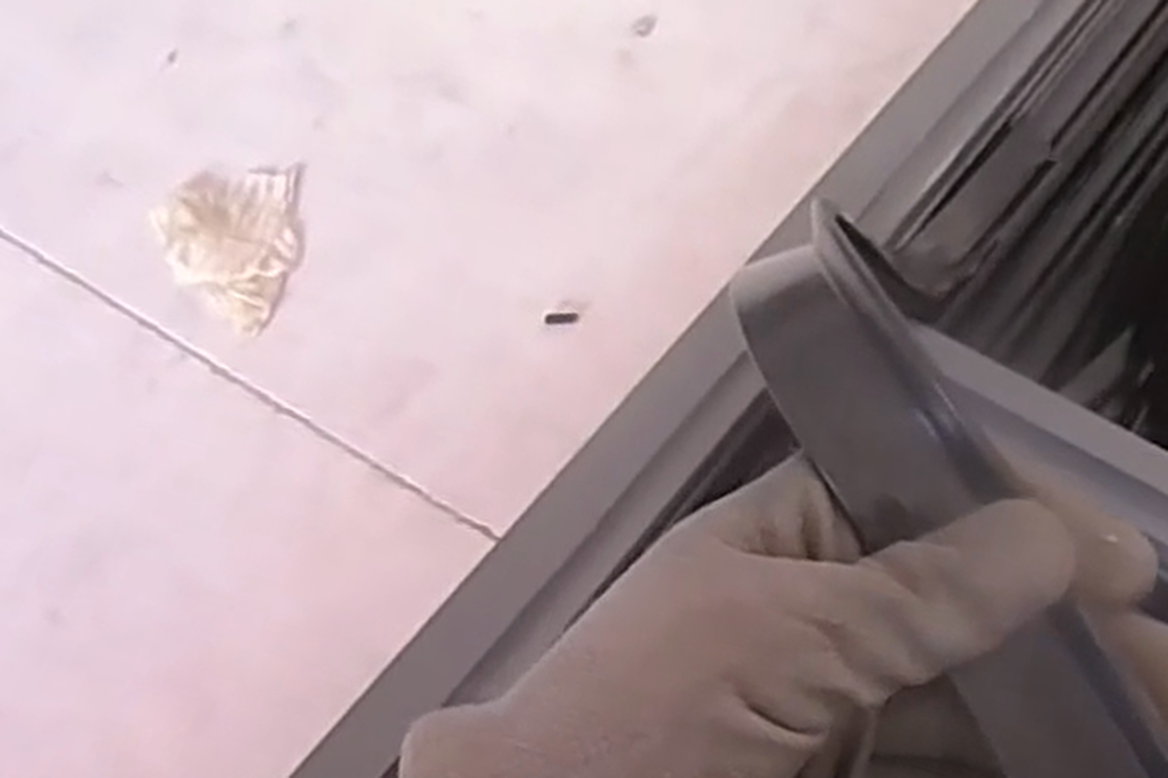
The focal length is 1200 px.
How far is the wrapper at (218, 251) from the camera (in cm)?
97.2
